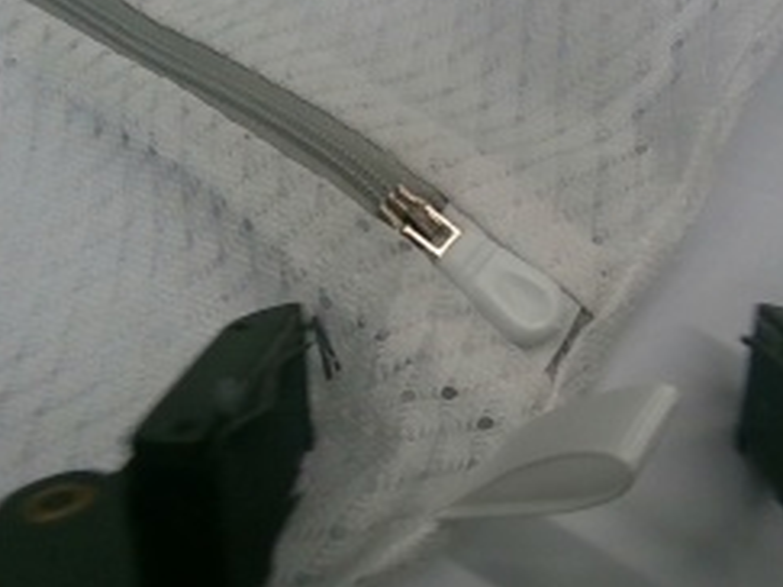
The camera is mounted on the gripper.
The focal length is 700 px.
Longest side of the little metal zipper slider at pixel (507, 288) — how long? I need it in cm.
3.0cm
